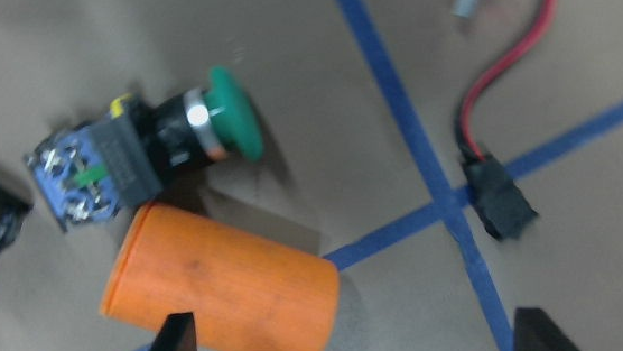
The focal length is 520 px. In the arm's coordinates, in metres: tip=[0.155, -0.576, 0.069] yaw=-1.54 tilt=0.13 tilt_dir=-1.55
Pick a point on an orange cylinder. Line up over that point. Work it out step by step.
Orange cylinder: pixel (223, 288)
Spot straight below the gripper: (327, 268)
Offset right in the picture ≈ -0.040 m
Offset up in the picture ≈ -0.002 m
Picture right, in the arm's axes = (cos(yaw), sin(yaw)) = (cos(-1.54), sin(-1.54)) = (0.031, -1.000)
Picture up, in the arm's axes = (-sin(yaw), cos(yaw)) = (1.000, 0.031)
Move = offset right * picture right + offset up * picture up = -0.040 * (0.031, -1.000) + (-0.002) * (1.000, 0.031) = (-0.003, 0.040) m
Target = tip + move = (0.155, -0.576) + (-0.003, 0.040) = (0.152, -0.536) m
Length of the move = sqrt((-0.003)^2 + 0.040^2) = 0.040 m
Already lined up (within 0.02 m)? 0.040 >= 0.02, so no
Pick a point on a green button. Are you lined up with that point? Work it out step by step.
Green button: pixel (223, 117)
Spot straight below the gripper: (327, 268)
Offset right in the picture ≈ -0.037 m
Offset up in the picture ≈ 0.061 m
Picture right, in the arm's axes = (cos(yaw), sin(yaw)) = (cos(-1.54), sin(-1.54)) = (0.031, -1.000)
Picture up, in the arm's axes = (-sin(yaw), cos(yaw)) = (1.000, 0.031)
Move = offset right * picture right + offset up * picture up = -0.037 * (0.031, -1.000) + 0.061 * (1.000, 0.031) = (0.060, 0.039) m
Target = tip + move = (0.155, -0.576) + (0.060, 0.039) = (0.215, -0.537) m
Length of the move = sqrt(0.060^2 + 0.039^2) = 0.072 m
Lined up (within 0.02 m)? 0.072 >= 0.02, so no
